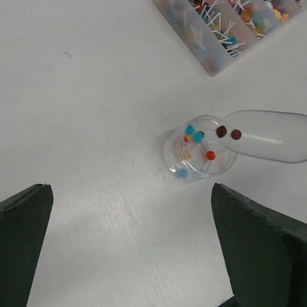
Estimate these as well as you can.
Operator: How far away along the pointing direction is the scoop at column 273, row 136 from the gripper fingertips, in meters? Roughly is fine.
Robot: 0.14 meters
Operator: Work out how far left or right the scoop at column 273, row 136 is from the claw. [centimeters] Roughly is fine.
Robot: right: 16 centimeters
